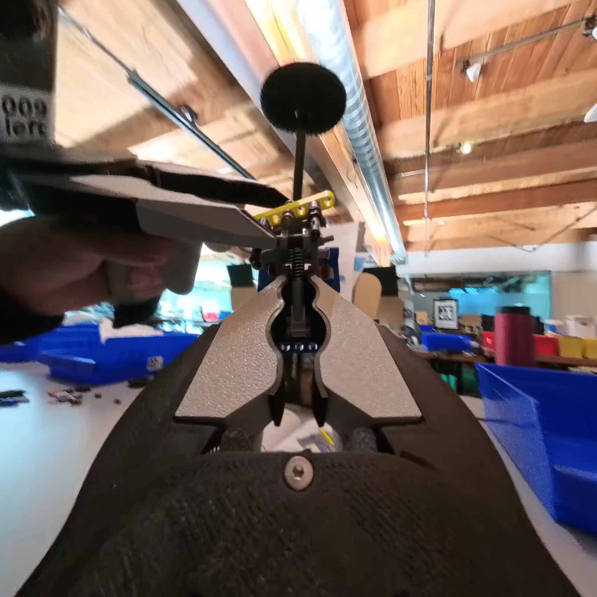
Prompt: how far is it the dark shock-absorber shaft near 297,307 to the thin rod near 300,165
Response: I'd say 1.21 m.

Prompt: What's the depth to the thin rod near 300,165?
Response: It's 1.16 m away.

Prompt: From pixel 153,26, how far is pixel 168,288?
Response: It's about 3.49 m.

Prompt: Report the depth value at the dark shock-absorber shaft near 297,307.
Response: Depth: 0.13 m.

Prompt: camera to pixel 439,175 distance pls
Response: About 4.11 m.

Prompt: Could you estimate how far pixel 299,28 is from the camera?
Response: Estimated at 1.72 m.

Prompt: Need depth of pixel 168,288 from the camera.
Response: 0.15 m from the camera.

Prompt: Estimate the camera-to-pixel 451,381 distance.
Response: About 2.09 m.

